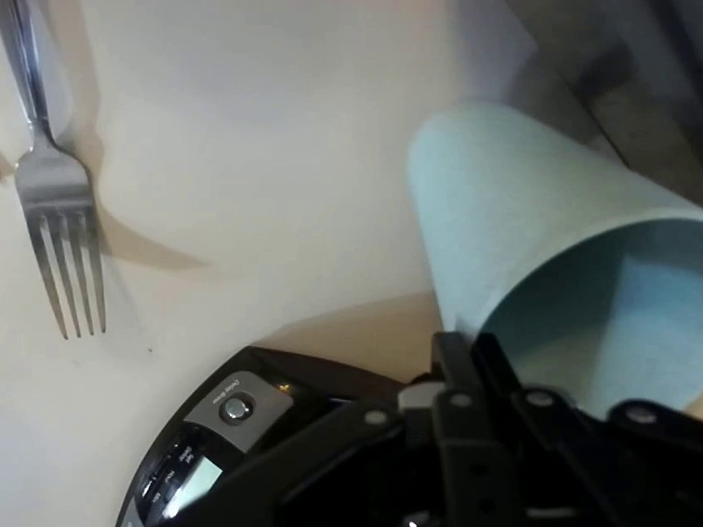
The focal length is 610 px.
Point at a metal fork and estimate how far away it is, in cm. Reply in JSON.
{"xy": [54, 191], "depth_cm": 23.6}
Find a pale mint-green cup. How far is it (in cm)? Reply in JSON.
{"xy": [587, 267], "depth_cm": 23.5}
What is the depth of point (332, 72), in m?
0.266
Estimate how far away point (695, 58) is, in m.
0.170
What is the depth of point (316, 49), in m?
0.258
